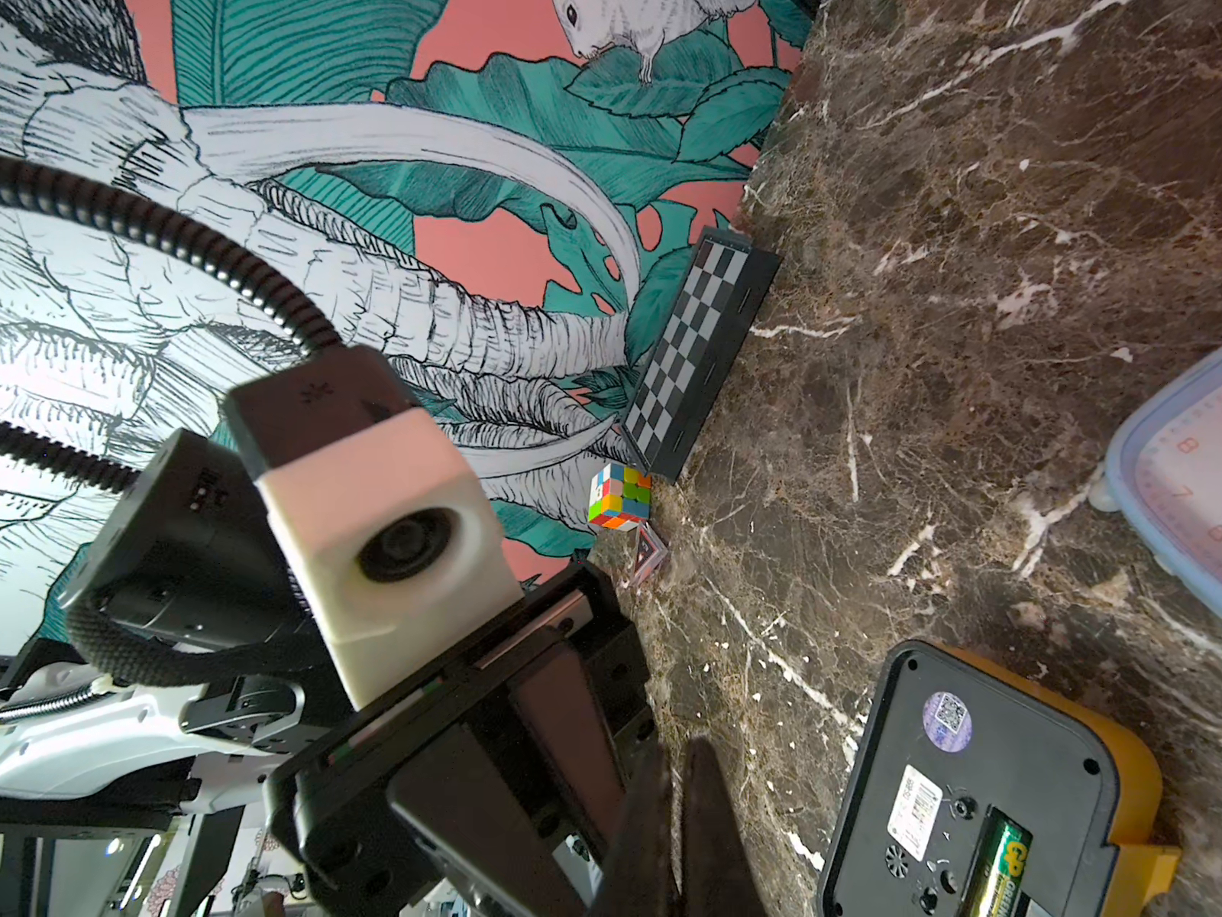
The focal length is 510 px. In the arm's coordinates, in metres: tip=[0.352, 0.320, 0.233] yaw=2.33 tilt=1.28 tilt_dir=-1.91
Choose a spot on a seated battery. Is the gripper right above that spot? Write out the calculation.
Seated battery: at (1000, 804)
Going straight down, the gripper lands at: (1101, 793)
Offset right in the picture ≈ -0.039 m
Offset up in the picture ≈ -0.003 m
Picture right, in the arm's axes = (cos(yaw), sin(yaw)) = (cos(2.33), sin(2.33)) = (-0.688, 0.725)
Picture up, in the arm's axes = (-sin(yaw), cos(yaw)) = (-0.725, -0.688)
Move = offset right * picture right + offset up * picture up = -0.039 * (-0.688, 0.725) + (-0.003) * (-0.725, -0.688) = (0.029, -0.026) m
Target = tip + move = (0.352, 0.320) + (0.029, -0.026) = (0.381, 0.294) m
Length of the move = sqrt(0.029^2 + (-0.026)^2) = 0.039 m
Lined up (within 0.02 m)? 0.039 >= 0.02, so no
